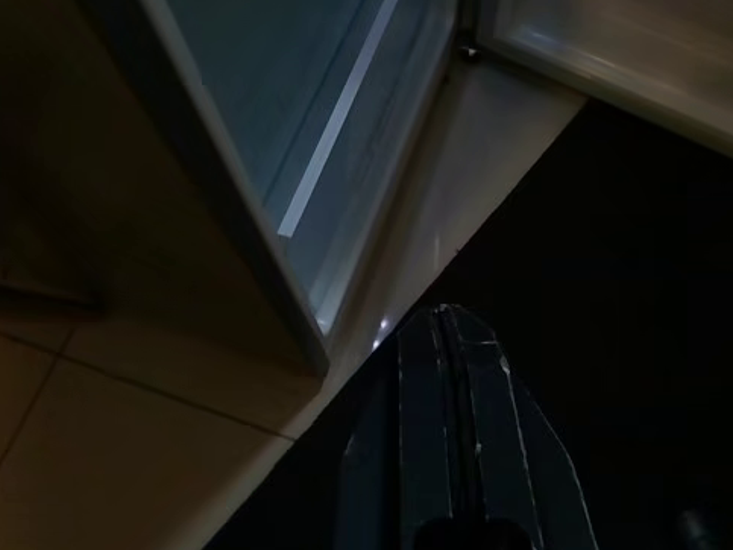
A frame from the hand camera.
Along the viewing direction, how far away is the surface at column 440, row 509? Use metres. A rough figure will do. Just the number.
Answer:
0.07
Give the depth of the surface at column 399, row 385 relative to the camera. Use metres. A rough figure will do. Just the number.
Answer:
0.08
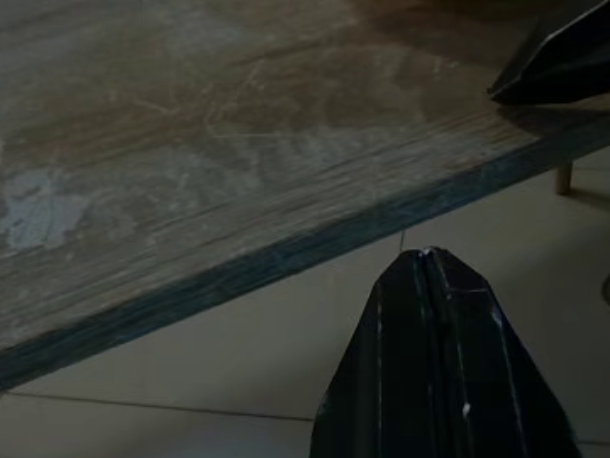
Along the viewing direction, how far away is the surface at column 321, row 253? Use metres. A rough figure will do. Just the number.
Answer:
0.15
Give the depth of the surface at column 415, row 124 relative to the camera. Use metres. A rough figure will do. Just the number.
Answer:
0.16
